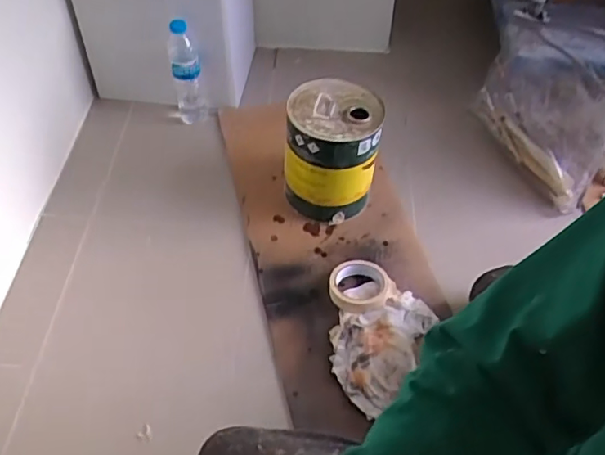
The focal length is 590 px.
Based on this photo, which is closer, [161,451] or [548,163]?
[161,451]

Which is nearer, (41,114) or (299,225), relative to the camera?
(299,225)

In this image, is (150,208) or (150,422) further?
(150,208)

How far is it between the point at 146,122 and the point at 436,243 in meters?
0.655

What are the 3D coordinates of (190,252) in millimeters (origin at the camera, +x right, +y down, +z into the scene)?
(-193, 43, 1017)

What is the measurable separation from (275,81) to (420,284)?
2.130 feet

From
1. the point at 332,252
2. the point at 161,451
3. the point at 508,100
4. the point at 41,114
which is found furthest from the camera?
the point at 41,114

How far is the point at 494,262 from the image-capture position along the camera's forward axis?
1.074 m

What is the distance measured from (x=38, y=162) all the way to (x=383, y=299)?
1055 millimetres

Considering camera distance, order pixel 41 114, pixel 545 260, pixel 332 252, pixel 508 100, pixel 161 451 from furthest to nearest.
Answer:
pixel 41 114, pixel 508 100, pixel 332 252, pixel 161 451, pixel 545 260

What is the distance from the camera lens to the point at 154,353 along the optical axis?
0.878m

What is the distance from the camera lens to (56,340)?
0.832m

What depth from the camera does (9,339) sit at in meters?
0.933

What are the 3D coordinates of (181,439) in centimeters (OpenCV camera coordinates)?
(-17.3, 30.4, 84.7)

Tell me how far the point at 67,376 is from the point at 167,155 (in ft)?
1.779

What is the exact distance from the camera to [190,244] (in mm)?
1028

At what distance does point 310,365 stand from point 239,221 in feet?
1.028

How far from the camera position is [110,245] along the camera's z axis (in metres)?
0.989

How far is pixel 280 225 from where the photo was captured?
1.073m

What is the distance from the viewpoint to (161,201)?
44.24 inches

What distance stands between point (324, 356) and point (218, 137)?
569 millimetres

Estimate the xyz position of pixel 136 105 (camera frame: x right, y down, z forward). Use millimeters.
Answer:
(-357, -262, 1270)

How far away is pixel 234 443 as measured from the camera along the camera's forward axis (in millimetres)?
624
